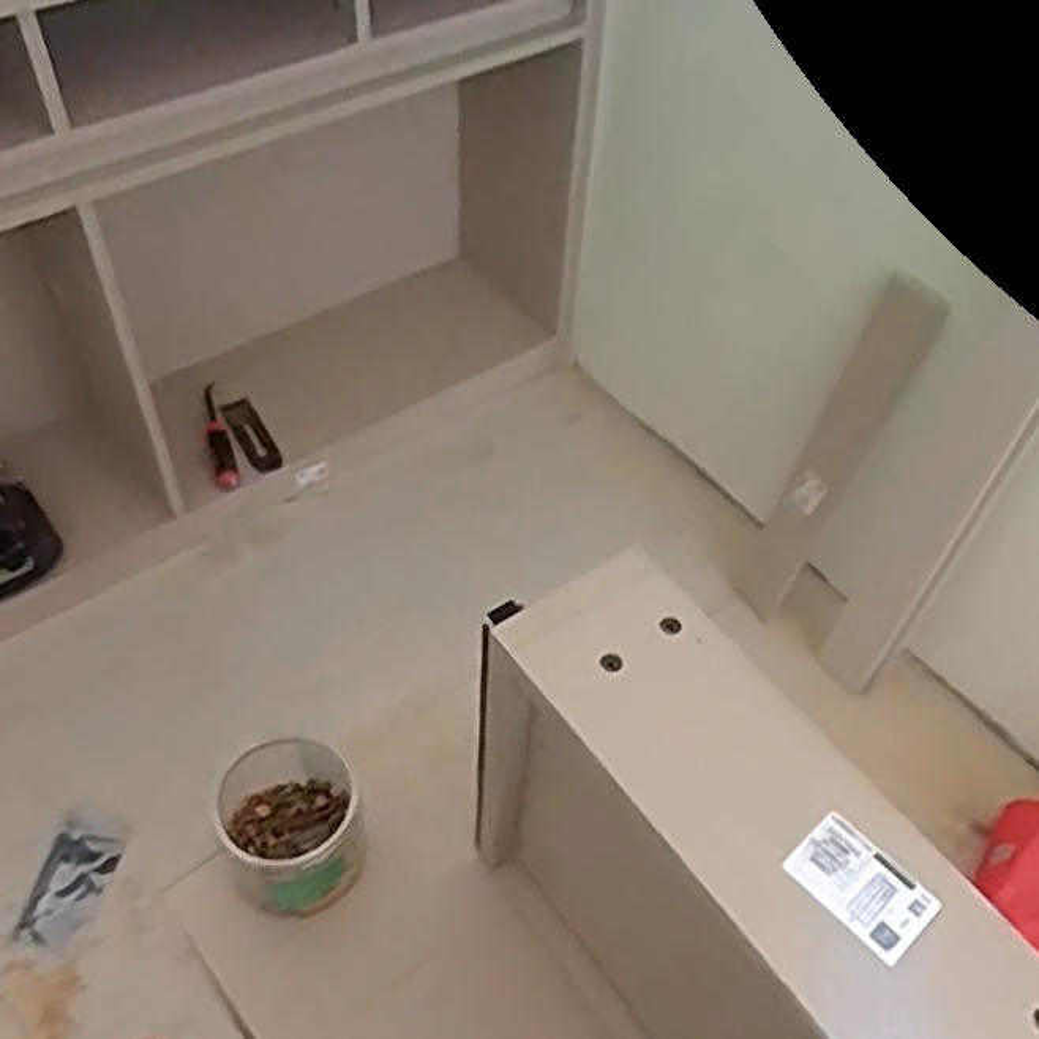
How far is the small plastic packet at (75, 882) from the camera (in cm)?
136.4
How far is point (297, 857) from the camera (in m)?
0.703
